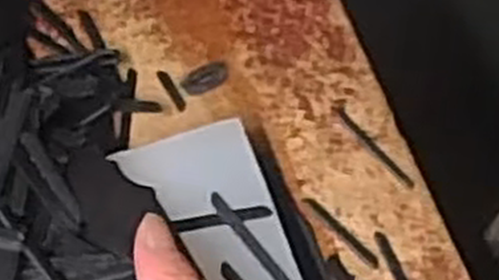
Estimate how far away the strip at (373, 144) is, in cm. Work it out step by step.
Opposite edges: (335, 106), (411, 187)
Real span ≈ 5.0 cm
Span in pixels = sqrt((411 - 335)^2 + (187 - 106)^2) = 111 px
Focal length ≈ 960 px
Depth = focal length * real span / span in pixels = 960 * 5.0 / 111 = 43.2 cm
